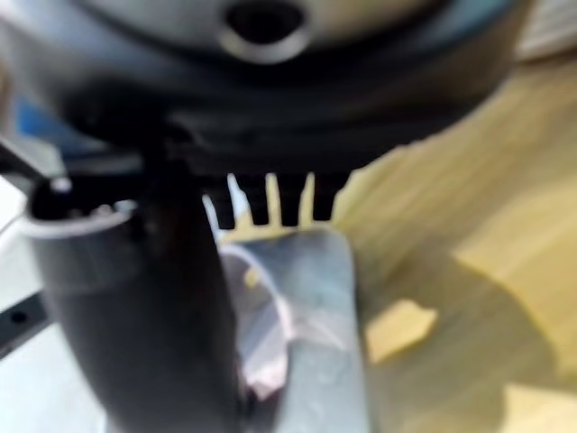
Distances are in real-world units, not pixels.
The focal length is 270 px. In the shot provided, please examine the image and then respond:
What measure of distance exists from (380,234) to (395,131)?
0.304ft

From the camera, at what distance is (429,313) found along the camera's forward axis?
0.318 ft

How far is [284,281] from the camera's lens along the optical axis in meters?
0.113

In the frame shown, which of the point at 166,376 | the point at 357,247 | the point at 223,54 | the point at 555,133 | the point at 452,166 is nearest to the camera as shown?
the point at 223,54

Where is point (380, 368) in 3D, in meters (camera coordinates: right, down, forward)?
(0.035, 0.054, 0.102)

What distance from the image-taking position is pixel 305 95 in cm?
4.6

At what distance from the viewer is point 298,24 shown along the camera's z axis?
40 millimetres

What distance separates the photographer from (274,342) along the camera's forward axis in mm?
147

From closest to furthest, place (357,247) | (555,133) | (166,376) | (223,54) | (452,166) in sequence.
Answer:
1. (223,54)
2. (166,376)
3. (555,133)
4. (452,166)
5. (357,247)

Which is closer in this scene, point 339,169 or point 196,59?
point 196,59

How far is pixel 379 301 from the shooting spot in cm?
11.9

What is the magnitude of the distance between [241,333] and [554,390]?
129 mm

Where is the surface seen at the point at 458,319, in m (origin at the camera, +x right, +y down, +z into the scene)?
(0.055, 0.030, 0.088)

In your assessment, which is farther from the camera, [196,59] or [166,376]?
[166,376]

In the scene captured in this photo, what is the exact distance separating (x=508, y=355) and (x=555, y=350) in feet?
0.035

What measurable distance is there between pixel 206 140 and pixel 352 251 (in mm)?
116

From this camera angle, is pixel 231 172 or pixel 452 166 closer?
pixel 231 172

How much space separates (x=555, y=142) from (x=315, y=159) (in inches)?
3.39

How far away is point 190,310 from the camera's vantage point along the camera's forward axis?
0.211 feet

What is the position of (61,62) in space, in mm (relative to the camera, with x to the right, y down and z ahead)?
(-37, -27, 43)

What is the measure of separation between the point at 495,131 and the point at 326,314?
0.332ft

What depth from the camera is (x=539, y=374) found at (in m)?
0.065

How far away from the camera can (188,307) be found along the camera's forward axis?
64mm
